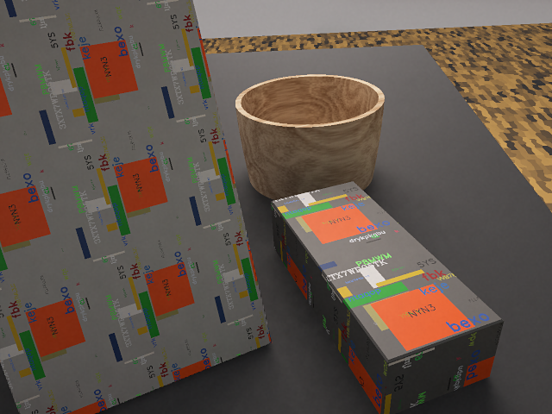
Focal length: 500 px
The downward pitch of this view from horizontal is 32 degrees.
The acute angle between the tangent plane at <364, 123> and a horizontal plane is 89 degrees.
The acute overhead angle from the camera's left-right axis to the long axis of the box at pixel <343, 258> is 69 degrees.
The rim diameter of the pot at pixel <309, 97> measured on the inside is 109 millimetres.
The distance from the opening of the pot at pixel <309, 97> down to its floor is 64 millimetres.
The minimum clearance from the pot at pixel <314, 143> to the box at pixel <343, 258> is 33 millimetres.
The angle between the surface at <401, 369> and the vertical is 0 degrees.
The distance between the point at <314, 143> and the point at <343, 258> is 113 millimetres.
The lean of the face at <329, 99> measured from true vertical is 4 degrees.
